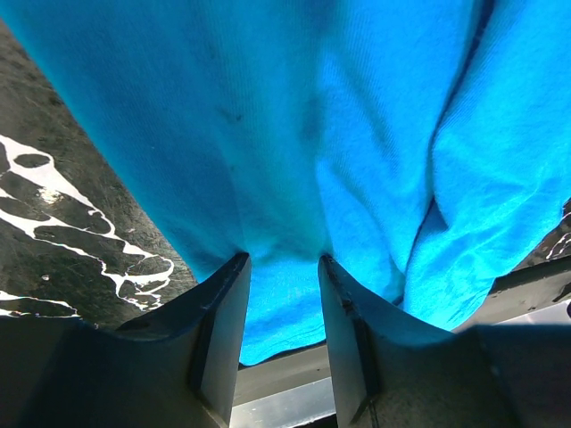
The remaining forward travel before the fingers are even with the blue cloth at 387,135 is 8 mm.
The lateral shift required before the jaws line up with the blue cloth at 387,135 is 33 mm to the right.
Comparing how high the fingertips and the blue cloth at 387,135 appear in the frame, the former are lower.
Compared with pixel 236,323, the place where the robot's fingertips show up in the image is higher.
